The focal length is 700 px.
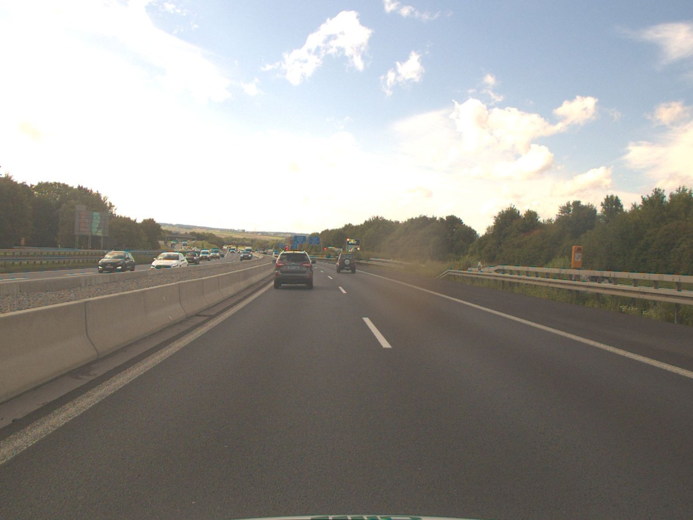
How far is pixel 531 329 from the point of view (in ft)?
49.9

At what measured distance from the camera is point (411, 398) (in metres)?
7.67

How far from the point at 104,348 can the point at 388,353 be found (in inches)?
173

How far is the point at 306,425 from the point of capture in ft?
21.2

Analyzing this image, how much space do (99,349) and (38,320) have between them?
1916 mm

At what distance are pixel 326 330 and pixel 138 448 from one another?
9.23 meters

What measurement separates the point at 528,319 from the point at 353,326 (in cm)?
504

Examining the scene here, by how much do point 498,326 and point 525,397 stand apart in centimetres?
829

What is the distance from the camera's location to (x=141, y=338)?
1267 centimetres

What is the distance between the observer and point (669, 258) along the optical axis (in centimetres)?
7709

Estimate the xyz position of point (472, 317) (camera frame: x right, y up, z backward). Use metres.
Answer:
(3.22, -1.41, -17.92)

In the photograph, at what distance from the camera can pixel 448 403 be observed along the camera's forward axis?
24.4ft

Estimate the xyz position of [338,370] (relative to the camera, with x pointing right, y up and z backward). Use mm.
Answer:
(-106, -1433, -9542)

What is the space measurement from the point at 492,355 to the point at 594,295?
52.6ft

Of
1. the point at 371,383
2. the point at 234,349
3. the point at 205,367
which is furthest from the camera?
the point at 234,349

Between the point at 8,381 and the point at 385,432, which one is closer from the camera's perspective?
the point at 385,432

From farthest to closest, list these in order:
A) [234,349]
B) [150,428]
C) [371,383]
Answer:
[234,349], [371,383], [150,428]

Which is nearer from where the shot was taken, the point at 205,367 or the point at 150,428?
the point at 150,428

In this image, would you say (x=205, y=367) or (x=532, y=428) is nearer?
(x=532, y=428)

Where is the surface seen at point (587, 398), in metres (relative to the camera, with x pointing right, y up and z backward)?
(2.67, -1.46, -7.82)

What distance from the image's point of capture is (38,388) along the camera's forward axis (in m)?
7.96

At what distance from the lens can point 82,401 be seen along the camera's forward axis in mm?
7278

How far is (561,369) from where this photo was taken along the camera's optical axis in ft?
32.1
